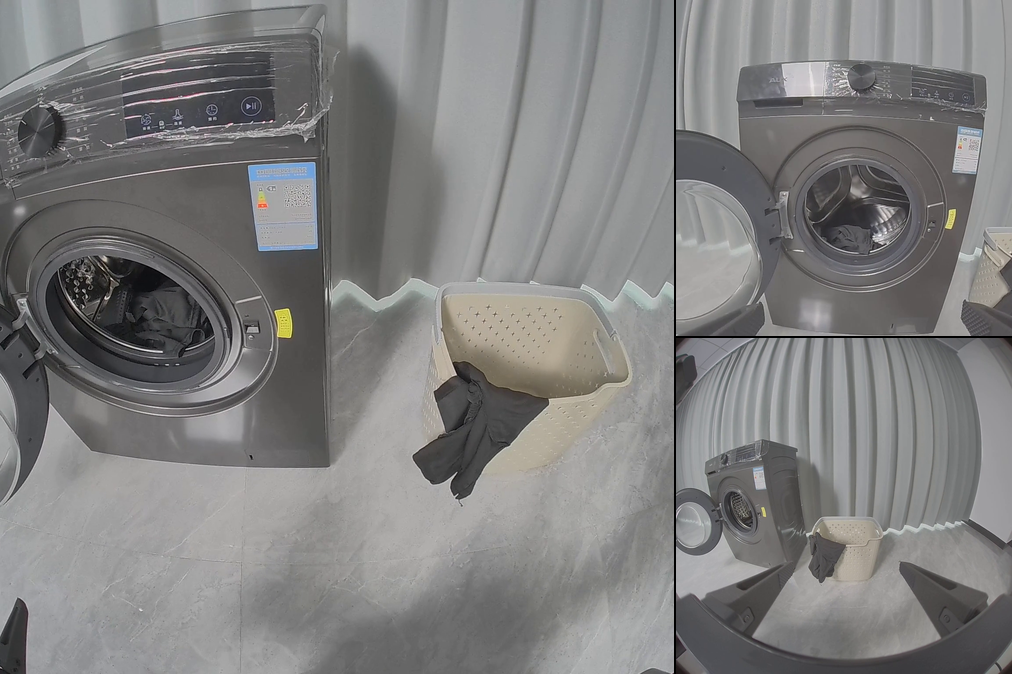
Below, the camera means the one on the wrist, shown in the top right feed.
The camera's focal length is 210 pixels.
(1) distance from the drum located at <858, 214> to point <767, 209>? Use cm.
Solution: 44.3 centimetres.
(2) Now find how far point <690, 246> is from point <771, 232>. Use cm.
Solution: 19.1 centimetres.
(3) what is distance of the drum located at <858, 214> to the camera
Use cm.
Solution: 84.0 centimetres.
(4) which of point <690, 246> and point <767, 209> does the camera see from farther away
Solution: Point <767, 209>.
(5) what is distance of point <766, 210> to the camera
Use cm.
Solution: 47.7 centimetres.
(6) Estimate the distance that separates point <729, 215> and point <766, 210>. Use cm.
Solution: 9.5 centimetres.
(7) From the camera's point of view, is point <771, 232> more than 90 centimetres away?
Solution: No.
